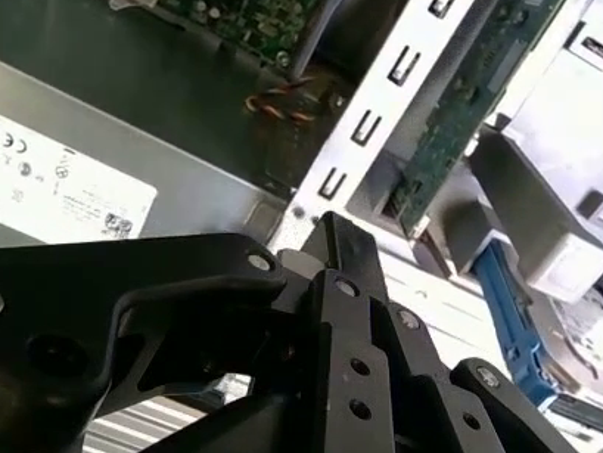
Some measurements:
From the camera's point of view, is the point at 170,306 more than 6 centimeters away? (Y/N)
Y.

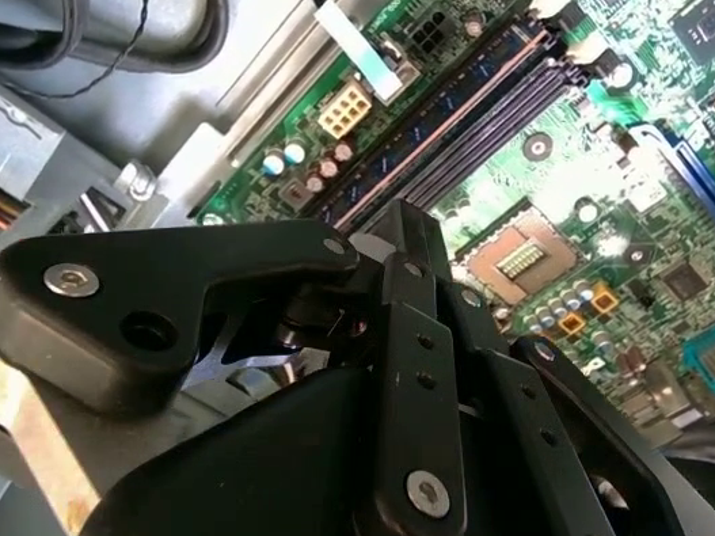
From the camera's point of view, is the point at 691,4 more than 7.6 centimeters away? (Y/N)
Y.

